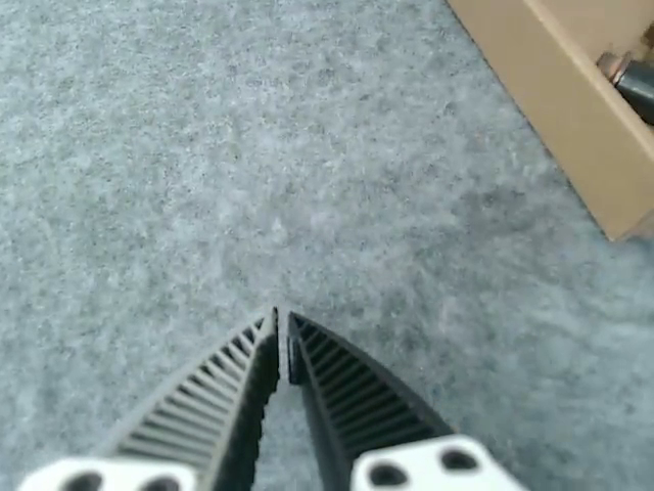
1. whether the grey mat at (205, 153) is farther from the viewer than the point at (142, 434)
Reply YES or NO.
YES
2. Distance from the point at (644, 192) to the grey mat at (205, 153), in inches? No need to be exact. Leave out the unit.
7
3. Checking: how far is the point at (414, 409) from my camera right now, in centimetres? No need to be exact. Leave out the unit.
9
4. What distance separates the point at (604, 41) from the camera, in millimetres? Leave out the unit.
215
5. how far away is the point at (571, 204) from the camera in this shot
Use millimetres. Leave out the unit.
181
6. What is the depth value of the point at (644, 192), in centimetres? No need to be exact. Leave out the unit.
15
